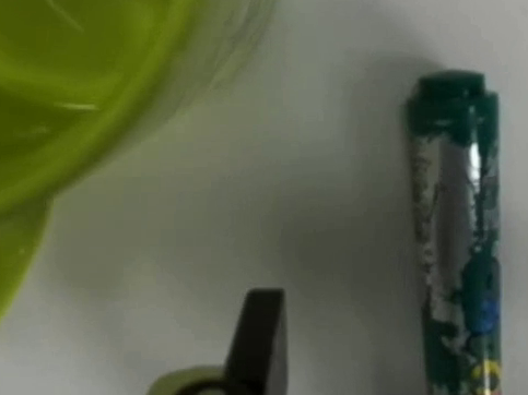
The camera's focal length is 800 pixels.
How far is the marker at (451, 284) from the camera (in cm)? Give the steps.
Real size ≈ 1.7 cm
Opposite edges: (422, 285), (500, 284)
Size in pixels = √((500 − 422)² + (285 − 284)²) = 78 px
Distance = focal length × real size ÷ size in pixels = 800 × 1.7 ÷ 78 = 17.4 cm
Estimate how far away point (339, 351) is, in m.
0.195
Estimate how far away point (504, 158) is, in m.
0.185
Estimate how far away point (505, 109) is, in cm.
18.2
